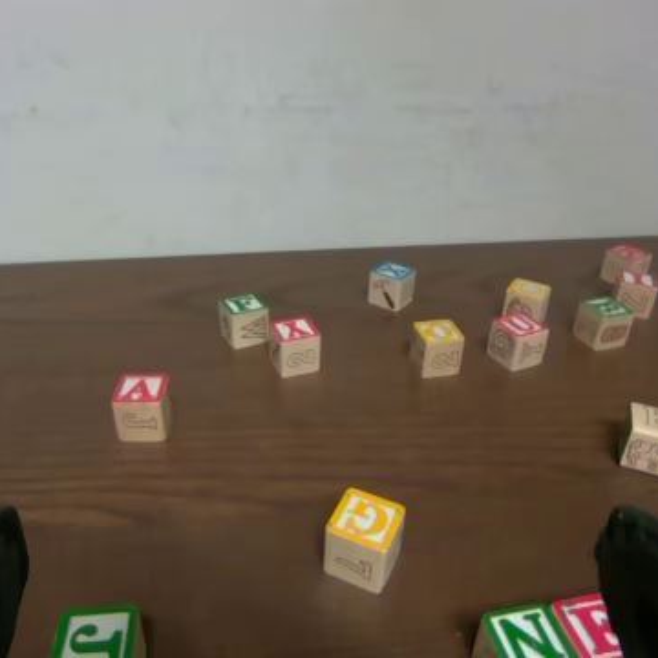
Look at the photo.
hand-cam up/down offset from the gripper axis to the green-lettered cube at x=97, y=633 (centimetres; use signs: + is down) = 13.3
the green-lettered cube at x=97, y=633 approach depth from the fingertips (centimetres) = 8.1
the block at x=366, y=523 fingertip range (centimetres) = 19.2
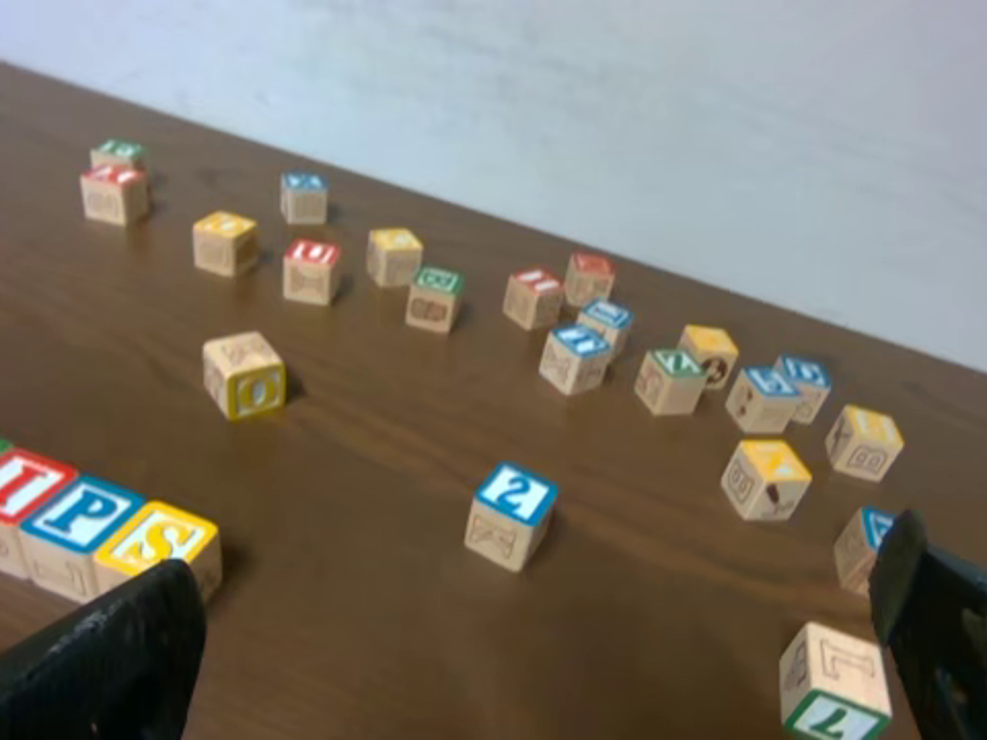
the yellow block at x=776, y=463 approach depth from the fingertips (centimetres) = 22.5
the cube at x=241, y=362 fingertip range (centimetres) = 27.1
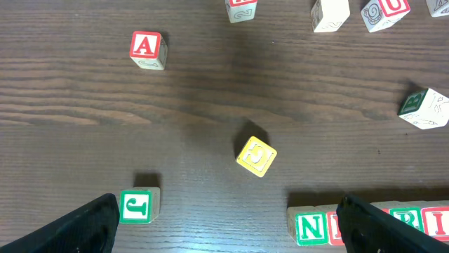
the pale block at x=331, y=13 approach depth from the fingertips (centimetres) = 20.3
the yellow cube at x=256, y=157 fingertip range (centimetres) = 13.1
